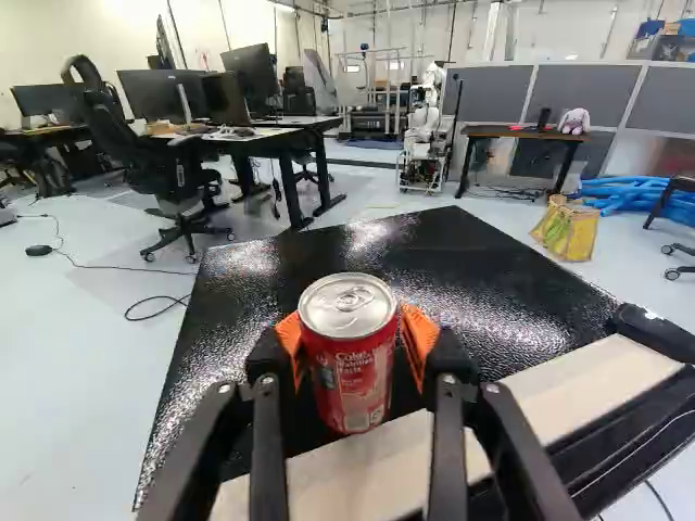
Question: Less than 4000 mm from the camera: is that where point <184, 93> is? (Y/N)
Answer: Y

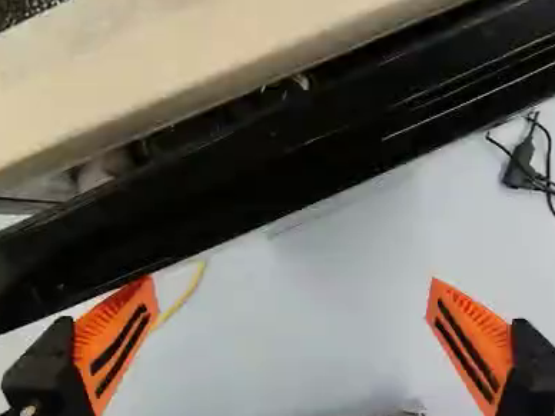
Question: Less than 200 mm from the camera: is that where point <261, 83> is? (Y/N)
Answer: Y

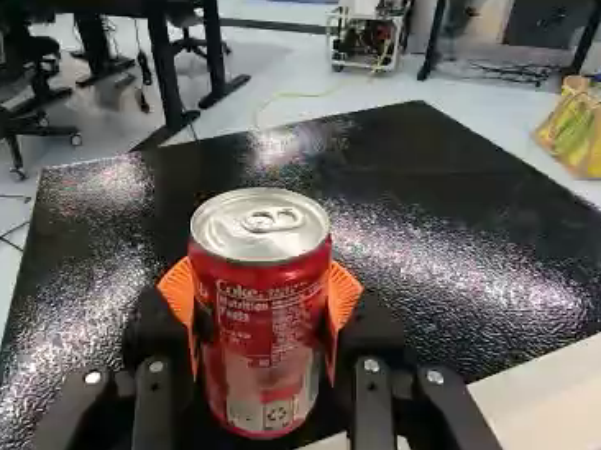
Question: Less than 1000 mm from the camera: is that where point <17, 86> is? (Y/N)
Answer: N

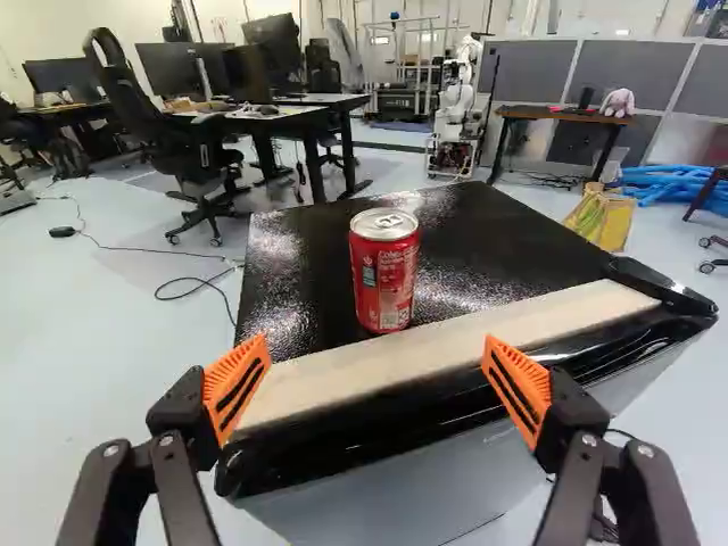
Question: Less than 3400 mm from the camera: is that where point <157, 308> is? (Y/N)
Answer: Y

